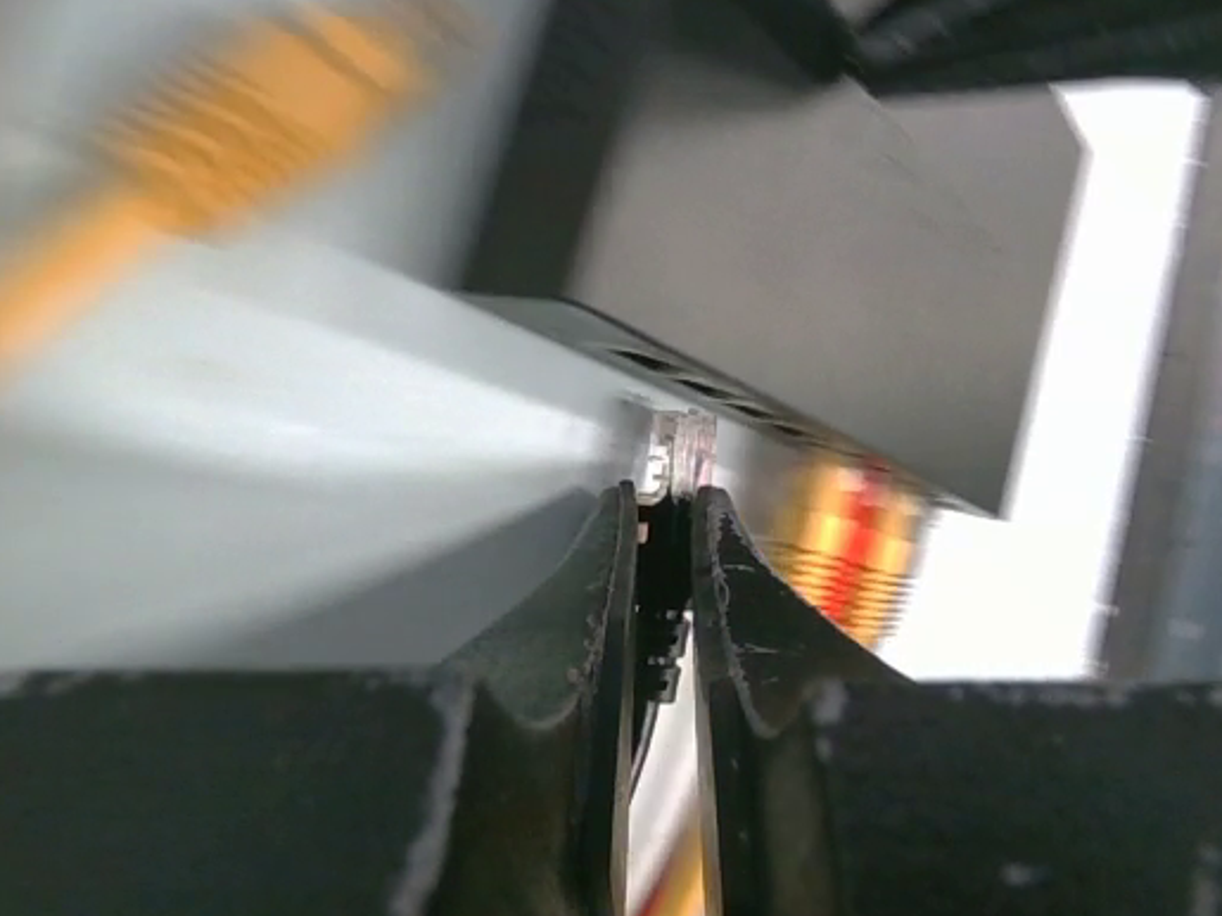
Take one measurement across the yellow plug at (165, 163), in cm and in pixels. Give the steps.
Real span: about 1.4 cm
Endpoints: (133, 112), (209, 233)
Apparent span = sqrt((209 - 133)^2 + (233 - 112)^2) = 143 px
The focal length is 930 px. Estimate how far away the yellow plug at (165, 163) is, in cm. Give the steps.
Distance from the camera = focal length * real span / apparent span = 930 * 1.4 / 143 = 9.1 cm
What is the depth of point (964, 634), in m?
0.288
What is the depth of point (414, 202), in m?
0.121
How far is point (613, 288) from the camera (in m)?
0.117
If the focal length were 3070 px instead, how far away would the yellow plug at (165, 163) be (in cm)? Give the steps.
Distance from the camera = focal length * real span / apparent span = 3070 * 1.4 / 143 = 30.1 cm
